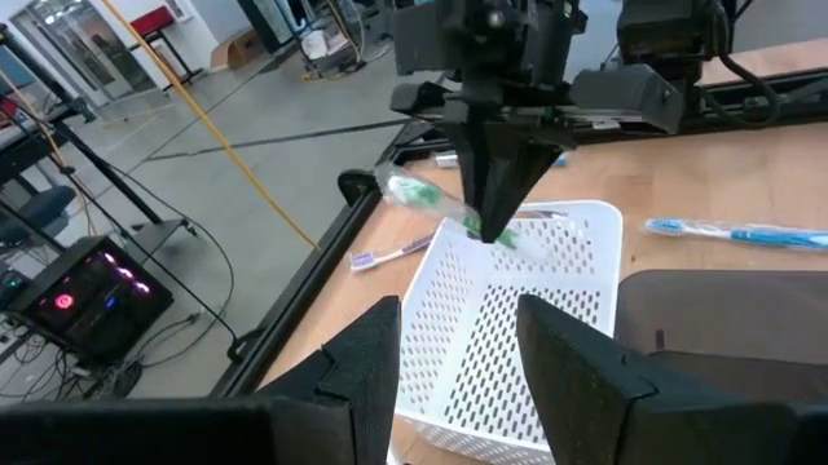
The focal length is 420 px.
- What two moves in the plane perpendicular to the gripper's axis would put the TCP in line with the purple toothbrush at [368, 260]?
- 6.9 cm left and 13.8 cm down
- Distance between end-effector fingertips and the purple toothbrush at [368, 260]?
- about 38.6 cm
